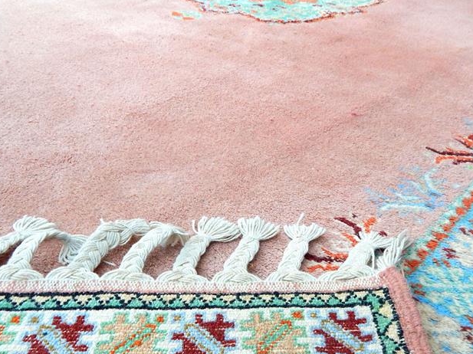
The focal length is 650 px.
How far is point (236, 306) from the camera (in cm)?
38.3
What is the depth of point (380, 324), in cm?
38.0
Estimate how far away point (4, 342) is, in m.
0.352
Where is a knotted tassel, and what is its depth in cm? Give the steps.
Location: (99, 248)
Edge pixels: (46, 278), (145, 220)
Span in pixels = √((145 - 46)² + (278 - 220)²) = 115 px
Physical span ≈ 7.5 cm
Distance = focal length · physical span / span in pixels = 650 · 7.5 / 115 = 42.4 cm
